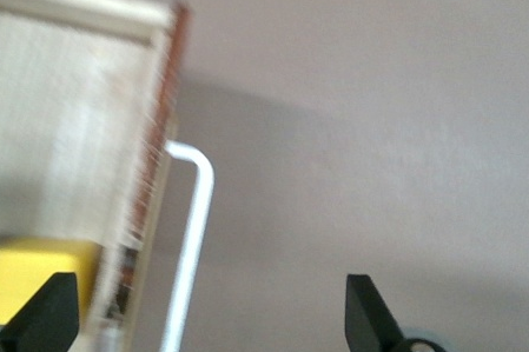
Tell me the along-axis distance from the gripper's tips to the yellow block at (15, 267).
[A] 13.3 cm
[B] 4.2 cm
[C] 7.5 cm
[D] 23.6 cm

C

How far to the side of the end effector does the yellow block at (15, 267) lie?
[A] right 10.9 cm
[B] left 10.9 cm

B

